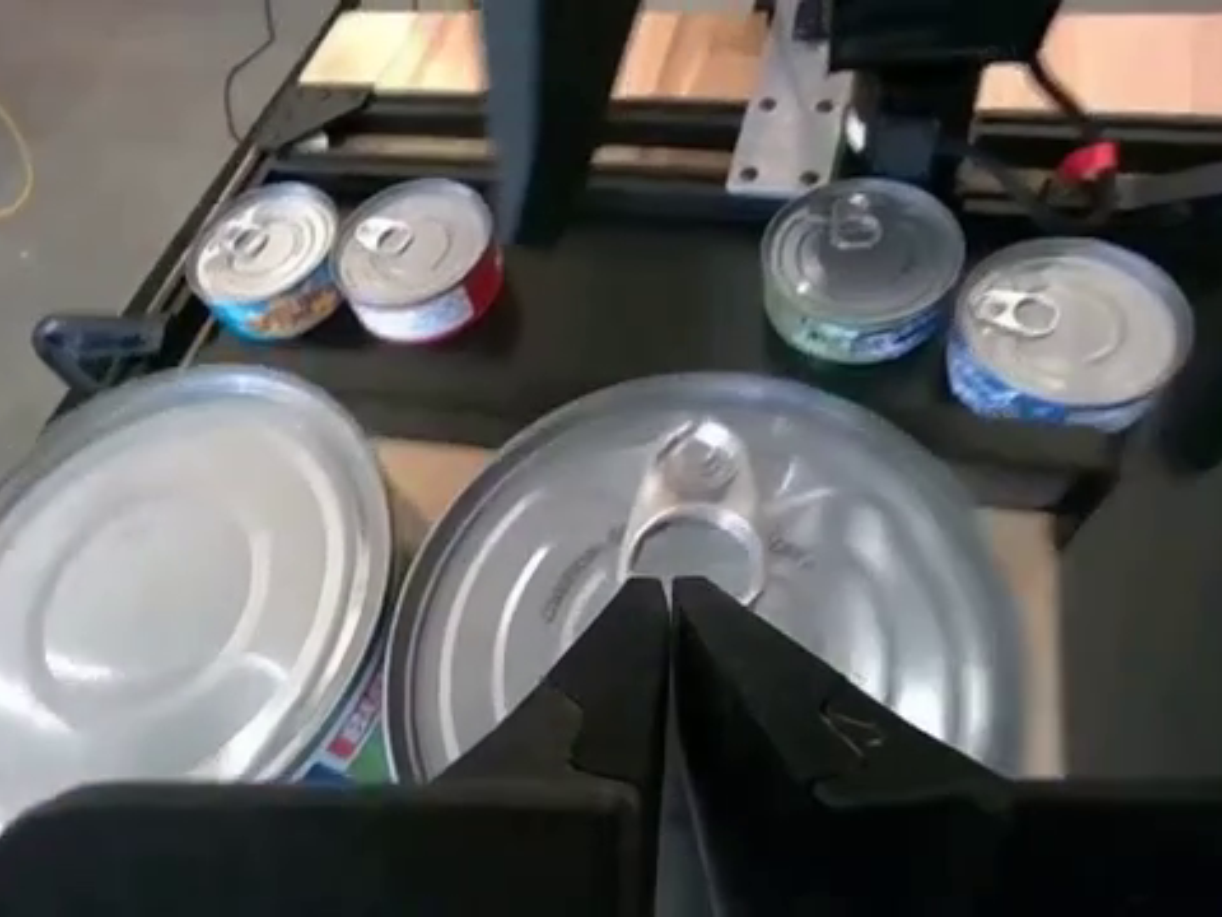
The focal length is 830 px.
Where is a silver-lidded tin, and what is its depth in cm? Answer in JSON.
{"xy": [866, 238], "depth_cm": 37.3}
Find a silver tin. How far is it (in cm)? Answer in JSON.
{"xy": [136, 640], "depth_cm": 12.3}
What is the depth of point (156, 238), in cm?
177.3
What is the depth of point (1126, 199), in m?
0.369
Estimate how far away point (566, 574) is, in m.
0.120
